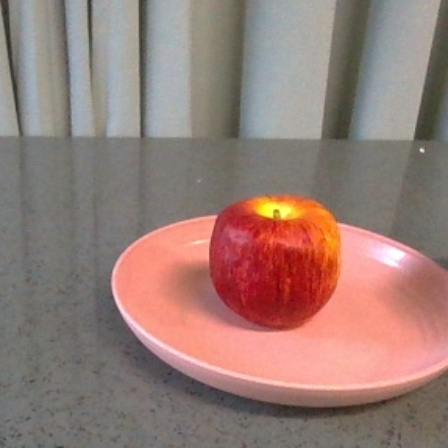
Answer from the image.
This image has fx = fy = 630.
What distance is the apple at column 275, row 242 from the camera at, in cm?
30.9 centimeters
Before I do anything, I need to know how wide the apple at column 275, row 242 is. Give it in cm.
6.7 centimeters
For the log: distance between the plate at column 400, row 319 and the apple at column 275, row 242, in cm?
10.0 centimeters
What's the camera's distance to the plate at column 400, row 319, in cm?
35.3 centimeters
